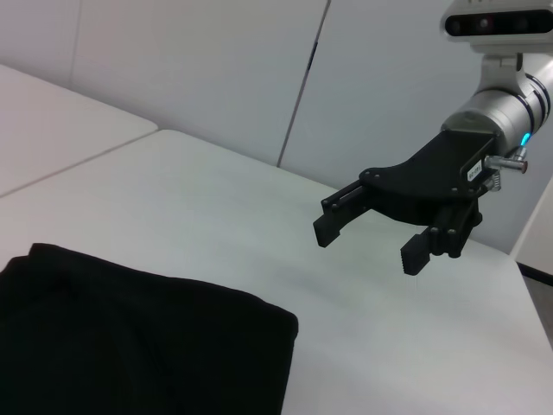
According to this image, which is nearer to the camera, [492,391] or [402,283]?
[492,391]

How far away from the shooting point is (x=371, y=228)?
73.9 centimetres

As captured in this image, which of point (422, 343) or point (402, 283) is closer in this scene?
point (422, 343)

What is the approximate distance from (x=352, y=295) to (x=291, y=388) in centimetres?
17.4

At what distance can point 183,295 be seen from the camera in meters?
0.45

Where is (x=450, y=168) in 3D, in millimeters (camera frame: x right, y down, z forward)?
(126, -30, 372)

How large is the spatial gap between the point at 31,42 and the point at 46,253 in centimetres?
59.4

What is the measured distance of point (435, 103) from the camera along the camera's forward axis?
781 mm

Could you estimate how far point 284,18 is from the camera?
78.8cm

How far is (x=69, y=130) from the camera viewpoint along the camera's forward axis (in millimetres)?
743

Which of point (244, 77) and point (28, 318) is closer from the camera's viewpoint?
point (28, 318)

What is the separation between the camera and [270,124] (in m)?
0.85

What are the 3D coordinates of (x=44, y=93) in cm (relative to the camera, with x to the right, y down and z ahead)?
(-36.1, -18.7, 84.8)

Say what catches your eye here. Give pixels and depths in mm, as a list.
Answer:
- pale panelled wall (259,60): 820 mm

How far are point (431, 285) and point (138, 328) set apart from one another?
37.1cm

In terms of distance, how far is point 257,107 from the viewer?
2.781 feet

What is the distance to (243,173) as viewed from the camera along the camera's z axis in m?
0.79

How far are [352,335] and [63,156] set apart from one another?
16.33 inches
